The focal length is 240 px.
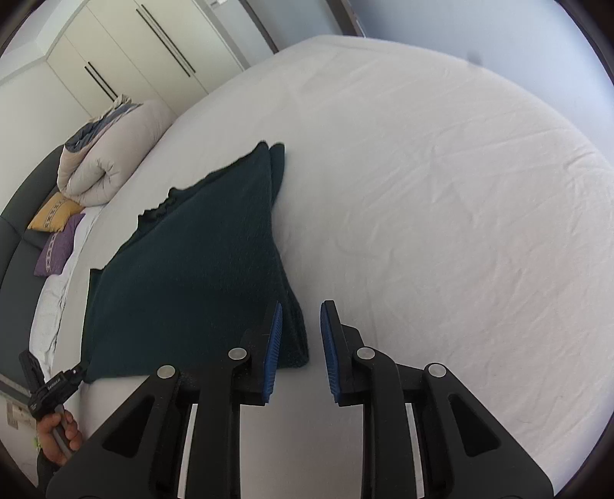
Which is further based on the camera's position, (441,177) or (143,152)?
(143,152)

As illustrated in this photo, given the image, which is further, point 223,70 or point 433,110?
point 223,70

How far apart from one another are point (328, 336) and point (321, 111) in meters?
0.345

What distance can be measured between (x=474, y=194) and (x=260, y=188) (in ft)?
0.652

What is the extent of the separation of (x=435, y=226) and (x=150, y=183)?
796 mm

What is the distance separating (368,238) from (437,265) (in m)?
0.053

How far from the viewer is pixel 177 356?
0.188 meters

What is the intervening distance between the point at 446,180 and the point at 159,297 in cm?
30.8

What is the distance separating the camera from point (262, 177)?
25.3 cm

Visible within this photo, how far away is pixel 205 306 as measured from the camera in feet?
0.653

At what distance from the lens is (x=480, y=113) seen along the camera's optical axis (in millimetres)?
174

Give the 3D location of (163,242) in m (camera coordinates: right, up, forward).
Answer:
(-0.204, 0.019, 0.293)

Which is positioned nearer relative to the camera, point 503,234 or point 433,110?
point 503,234

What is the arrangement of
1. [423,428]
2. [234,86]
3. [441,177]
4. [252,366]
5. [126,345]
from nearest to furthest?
[423,428] → [252,366] → [441,177] → [126,345] → [234,86]

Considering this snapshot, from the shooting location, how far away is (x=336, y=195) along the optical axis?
20.3 cm

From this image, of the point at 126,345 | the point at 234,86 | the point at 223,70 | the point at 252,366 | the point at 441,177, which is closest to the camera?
the point at 252,366

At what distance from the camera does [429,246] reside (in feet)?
0.460

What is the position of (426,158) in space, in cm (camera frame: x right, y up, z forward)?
(10.1, 8.4, 17.7)

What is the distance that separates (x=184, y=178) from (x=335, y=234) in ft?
1.501

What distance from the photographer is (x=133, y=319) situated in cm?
24.3

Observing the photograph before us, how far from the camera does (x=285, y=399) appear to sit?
0.435ft

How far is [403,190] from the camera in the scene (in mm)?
172

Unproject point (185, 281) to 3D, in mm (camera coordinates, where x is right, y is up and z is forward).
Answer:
(-129, -26, 227)
